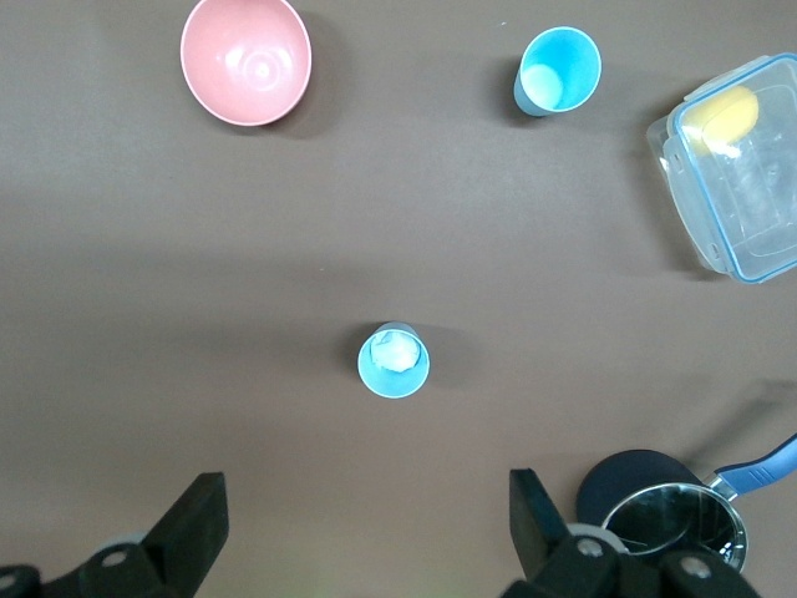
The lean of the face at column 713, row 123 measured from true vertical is 81 deg.
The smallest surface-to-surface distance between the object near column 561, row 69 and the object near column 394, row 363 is 10 in.
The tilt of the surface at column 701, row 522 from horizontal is 34 deg.
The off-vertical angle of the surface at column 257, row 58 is 83 deg.
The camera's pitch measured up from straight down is 11 deg.
